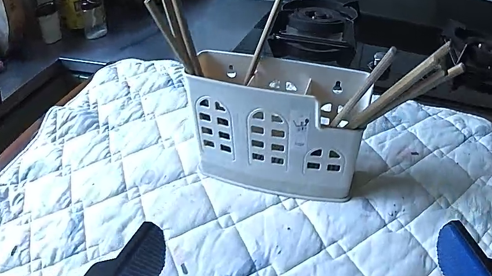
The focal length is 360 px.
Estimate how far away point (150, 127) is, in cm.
50.2
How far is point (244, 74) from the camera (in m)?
0.402
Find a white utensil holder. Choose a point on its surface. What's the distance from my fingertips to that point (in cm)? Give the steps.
Where the fingertips would meet: pixel (300, 226), depth ≈ 12.9 cm
White utensil holder: pixel (265, 137), depth ≈ 37.1 cm
Ahead = object depth - fingertip depth = 37.1 - 12.9 = 24.2 cm
Right of the fingertips ≈ -3.5 cm
Down from the fingertips ≈ -2.7 cm
Total distance = sqrt(ahead^2 + right^2 + down^2) = sqrt(24.2^2 + (-3.5)^2 + (-2.7)^2) = 24.6 cm
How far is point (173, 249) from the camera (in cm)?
34.4
